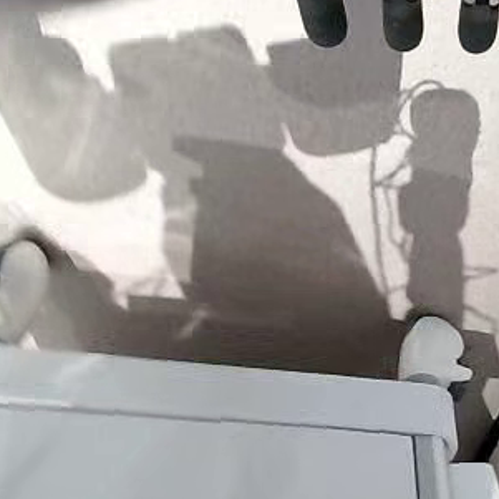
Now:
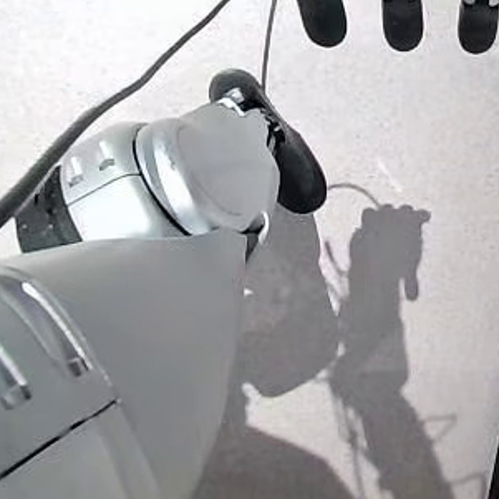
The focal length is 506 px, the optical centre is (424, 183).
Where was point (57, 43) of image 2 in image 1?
out of view
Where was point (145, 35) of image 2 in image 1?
out of view
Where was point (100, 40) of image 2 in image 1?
out of view
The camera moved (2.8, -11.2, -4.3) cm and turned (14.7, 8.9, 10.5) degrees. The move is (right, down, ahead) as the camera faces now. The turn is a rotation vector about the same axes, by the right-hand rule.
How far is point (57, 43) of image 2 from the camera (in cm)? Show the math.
Match in image 1: out of view, so can't triangulate
Depth by eye ≈ 53.1 cm
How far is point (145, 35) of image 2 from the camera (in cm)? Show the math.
Match in image 1: out of view, so can't triangulate
Depth by eye ≈ 55.3 cm
